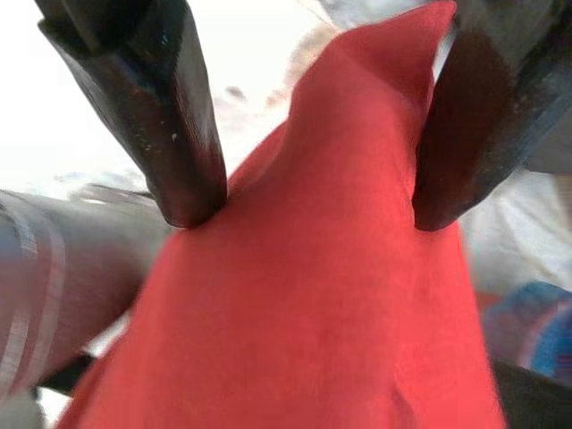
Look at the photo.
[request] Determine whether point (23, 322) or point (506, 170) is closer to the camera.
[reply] point (506, 170)
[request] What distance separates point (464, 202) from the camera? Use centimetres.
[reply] around 8 centimetres
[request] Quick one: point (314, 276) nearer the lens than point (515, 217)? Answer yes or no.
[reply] yes
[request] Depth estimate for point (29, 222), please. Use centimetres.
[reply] around 14 centimetres
